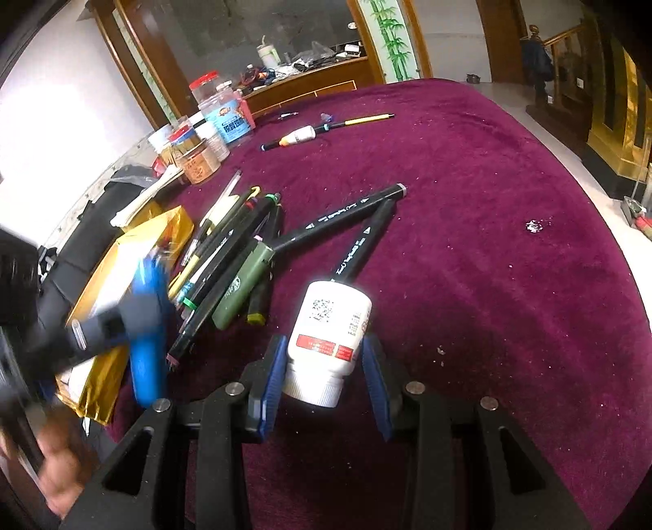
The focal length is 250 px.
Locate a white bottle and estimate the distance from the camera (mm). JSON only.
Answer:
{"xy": [332, 321], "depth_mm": 108}

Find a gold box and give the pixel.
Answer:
[135,261]

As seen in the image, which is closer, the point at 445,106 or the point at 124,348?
the point at 124,348

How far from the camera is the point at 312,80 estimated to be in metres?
0.973

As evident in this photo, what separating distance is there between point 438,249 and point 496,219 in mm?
66

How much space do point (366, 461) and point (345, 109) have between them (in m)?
0.636

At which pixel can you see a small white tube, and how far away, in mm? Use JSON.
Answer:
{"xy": [301, 135], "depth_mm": 410}

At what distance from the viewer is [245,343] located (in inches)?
7.14

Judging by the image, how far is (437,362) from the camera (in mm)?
128

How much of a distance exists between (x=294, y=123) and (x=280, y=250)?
494 mm

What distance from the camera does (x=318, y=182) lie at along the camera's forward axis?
301mm

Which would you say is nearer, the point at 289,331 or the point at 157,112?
the point at 289,331

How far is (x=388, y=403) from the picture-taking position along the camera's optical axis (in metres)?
0.069

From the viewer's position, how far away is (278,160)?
15.77 inches

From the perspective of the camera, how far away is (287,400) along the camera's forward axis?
0.468ft

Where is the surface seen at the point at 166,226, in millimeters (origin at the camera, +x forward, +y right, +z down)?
(287, -216, -64)

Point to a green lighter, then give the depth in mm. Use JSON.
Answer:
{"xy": [244, 285], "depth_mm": 193}

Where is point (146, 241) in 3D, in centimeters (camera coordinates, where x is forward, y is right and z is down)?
(36.5, -31.9, -5.8)

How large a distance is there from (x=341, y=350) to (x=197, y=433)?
0.067 metres

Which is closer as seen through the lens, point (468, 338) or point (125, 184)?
point (468, 338)

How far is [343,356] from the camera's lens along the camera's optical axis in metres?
0.103
